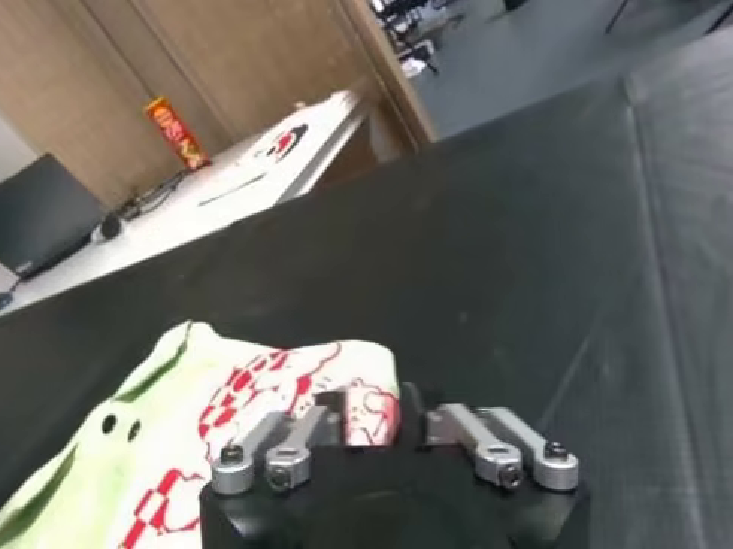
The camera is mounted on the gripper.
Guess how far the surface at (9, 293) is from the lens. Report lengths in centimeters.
147.2 cm
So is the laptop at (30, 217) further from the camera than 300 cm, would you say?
Nope
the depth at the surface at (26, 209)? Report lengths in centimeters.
136.5 cm
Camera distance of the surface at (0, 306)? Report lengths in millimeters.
1423 mm
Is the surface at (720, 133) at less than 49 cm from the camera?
Yep
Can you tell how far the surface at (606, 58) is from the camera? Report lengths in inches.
100.2 in
